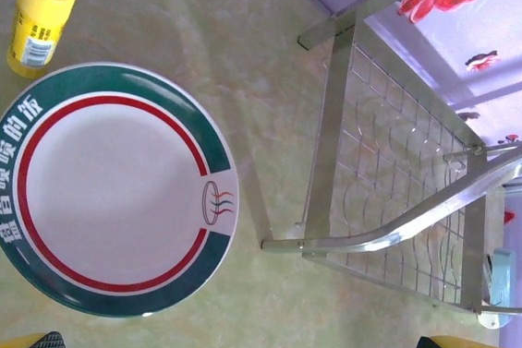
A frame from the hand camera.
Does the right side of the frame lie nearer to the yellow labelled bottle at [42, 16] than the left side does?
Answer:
no
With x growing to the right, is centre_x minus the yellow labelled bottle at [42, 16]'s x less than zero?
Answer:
no
